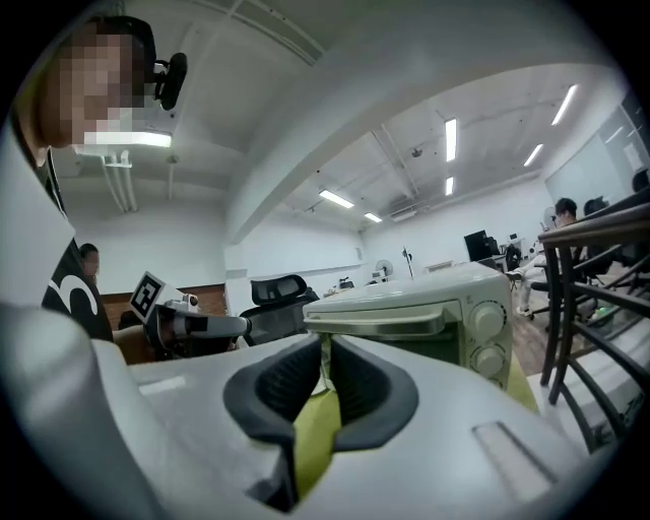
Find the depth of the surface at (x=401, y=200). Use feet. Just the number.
16.7
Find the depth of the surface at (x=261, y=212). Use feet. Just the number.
6.3
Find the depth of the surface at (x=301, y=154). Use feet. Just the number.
4.1
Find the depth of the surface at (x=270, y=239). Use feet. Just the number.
11.2
